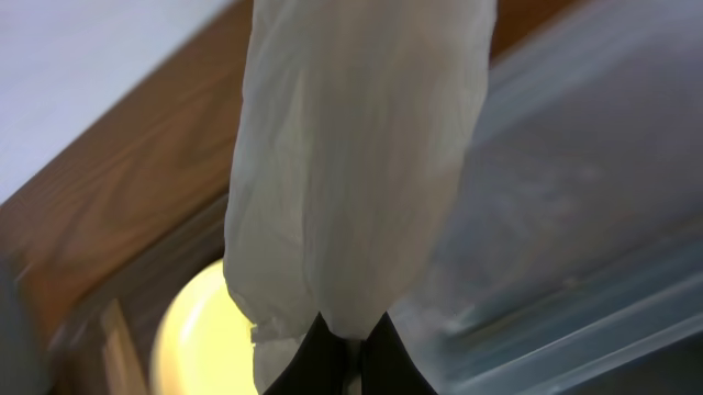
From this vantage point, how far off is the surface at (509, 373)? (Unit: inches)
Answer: I'd say 9.4 in.
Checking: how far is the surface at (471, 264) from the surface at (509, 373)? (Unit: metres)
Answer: Best guess: 0.076 m.
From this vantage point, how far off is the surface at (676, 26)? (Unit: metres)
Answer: Estimated at 0.227 m.
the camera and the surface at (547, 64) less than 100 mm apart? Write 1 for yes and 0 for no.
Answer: 0
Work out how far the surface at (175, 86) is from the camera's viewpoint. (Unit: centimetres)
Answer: 34.8 cm, roughly.
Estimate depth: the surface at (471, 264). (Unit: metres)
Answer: The surface at (471, 264) sits about 0.251 m away.
